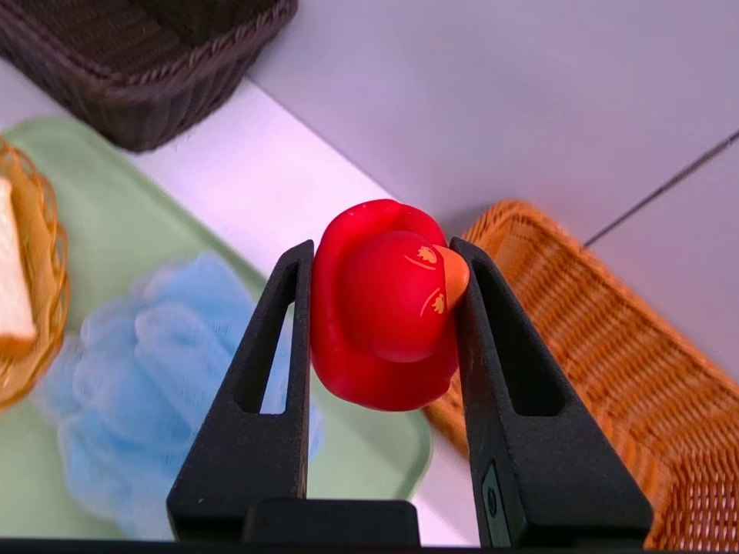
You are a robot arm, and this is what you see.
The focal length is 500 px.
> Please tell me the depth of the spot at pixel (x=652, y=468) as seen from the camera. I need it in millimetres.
416 mm.
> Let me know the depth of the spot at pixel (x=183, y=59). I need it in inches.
12.3 in.
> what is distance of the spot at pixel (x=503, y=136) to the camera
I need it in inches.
15.1 in.
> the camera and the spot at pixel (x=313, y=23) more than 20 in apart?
No.
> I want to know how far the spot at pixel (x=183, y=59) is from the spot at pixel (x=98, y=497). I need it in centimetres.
25.8 cm.
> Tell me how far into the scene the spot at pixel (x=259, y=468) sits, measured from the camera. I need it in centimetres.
6.7 cm.
